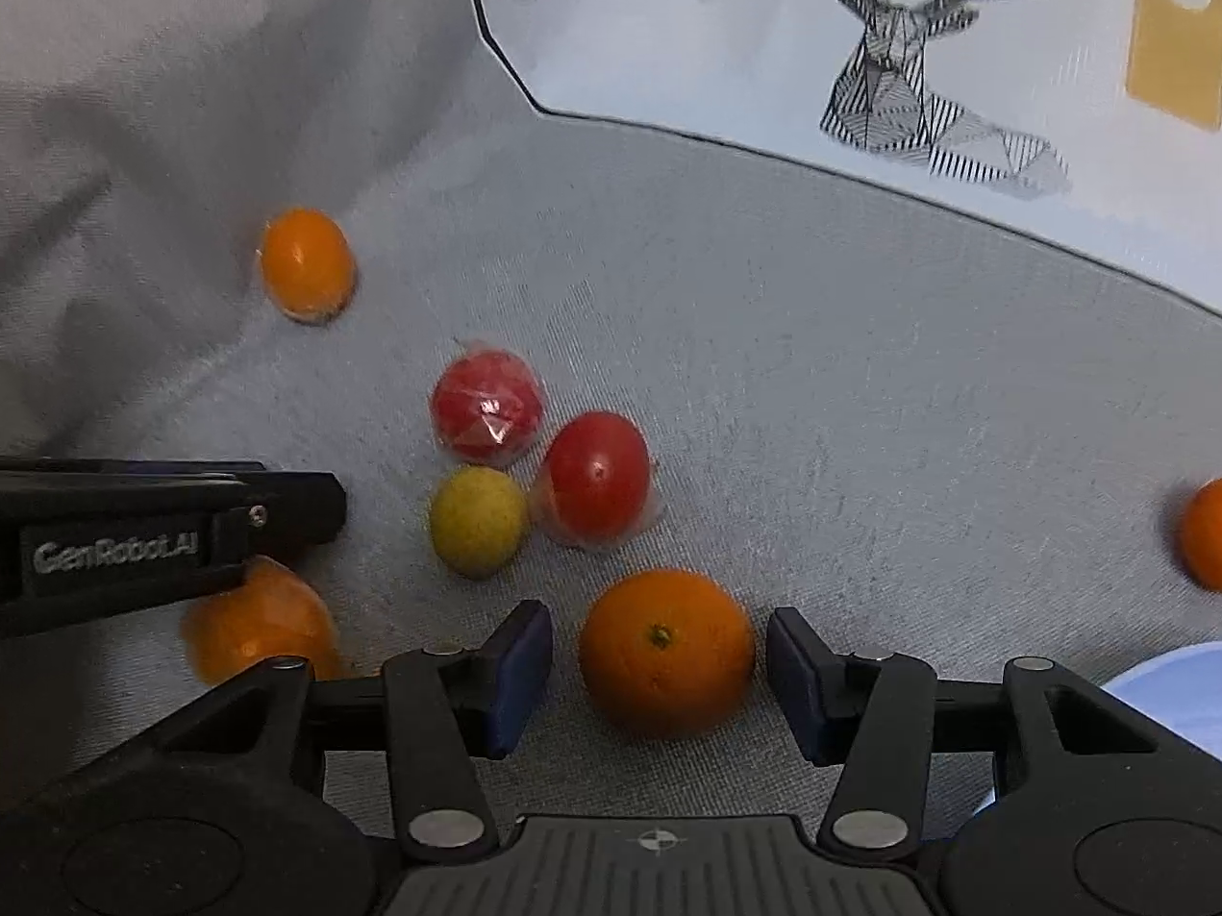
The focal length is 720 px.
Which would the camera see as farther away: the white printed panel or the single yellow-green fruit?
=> the white printed panel
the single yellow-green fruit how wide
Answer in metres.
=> 0.026 m
